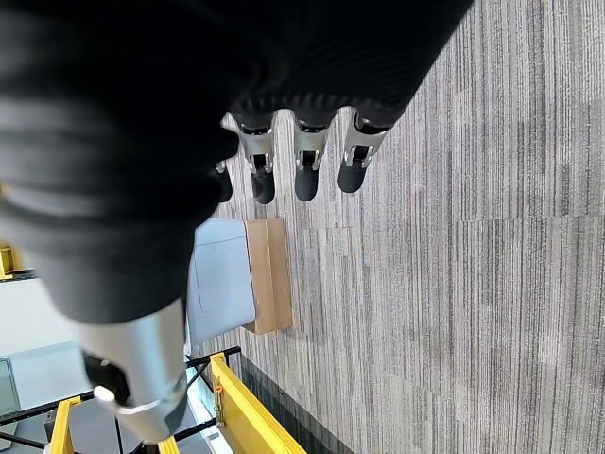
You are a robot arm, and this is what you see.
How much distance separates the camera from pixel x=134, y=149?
4.6 cm
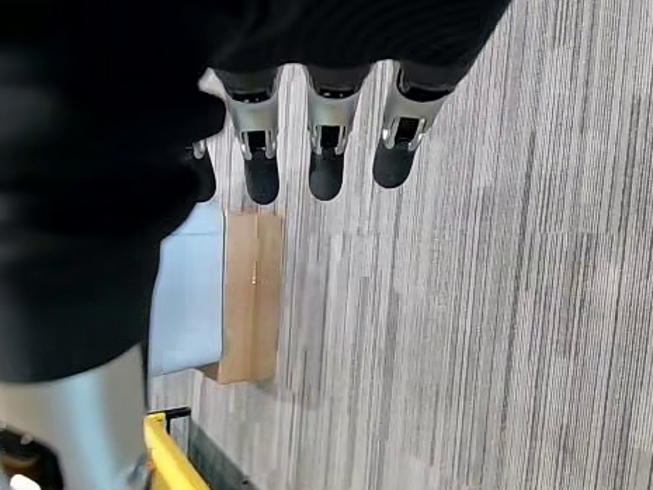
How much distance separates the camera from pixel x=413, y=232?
77.8 cm
